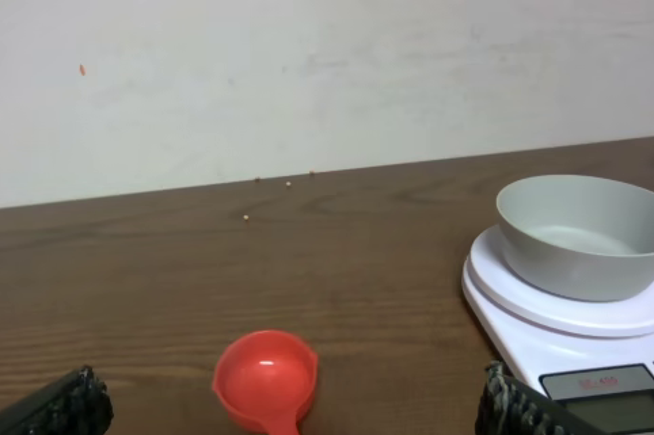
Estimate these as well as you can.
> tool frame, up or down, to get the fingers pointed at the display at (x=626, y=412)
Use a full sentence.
In the gripper's frame, the vertical direction toward the display at (x=626, y=412) is down.
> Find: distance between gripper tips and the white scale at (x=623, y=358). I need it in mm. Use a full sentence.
Right now, the white scale at (x=623, y=358) is 270 mm from the gripper tips.
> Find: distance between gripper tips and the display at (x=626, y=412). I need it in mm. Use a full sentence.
Right now, the display at (x=626, y=412) is 244 mm from the gripper tips.
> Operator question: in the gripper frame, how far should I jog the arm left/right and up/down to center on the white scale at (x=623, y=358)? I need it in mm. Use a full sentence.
To line the gripper up with the white scale at (x=623, y=358) in its own frame, it should move 202 mm right and 110 mm down.
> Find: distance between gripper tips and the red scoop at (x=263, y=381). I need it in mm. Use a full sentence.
Right now, the red scoop at (x=263, y=381) is 212 mm from the gripper tips.
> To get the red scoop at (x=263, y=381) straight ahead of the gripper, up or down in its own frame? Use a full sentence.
To aim directly at the red scoop at (x=263, y=381), the end effector must shift, in its own frame, down.
